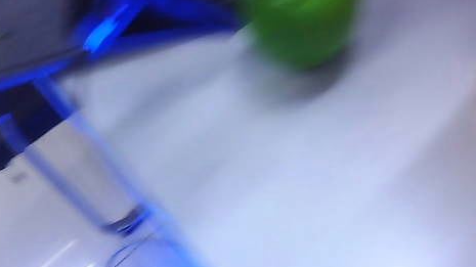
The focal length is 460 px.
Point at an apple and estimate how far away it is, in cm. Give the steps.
Location: (302, 4)
Opposite edges: (241, 8), (354, 8)
Span in pixels = 354 − 241 = 113 px
Real span ≈ 7.4 cm
Depth = focal length × real span / span in pixels = 460 × 7.4 / 113 = 30.1 cm
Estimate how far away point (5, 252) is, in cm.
128.9
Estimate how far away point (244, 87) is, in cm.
35.3
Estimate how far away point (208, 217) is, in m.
0.310
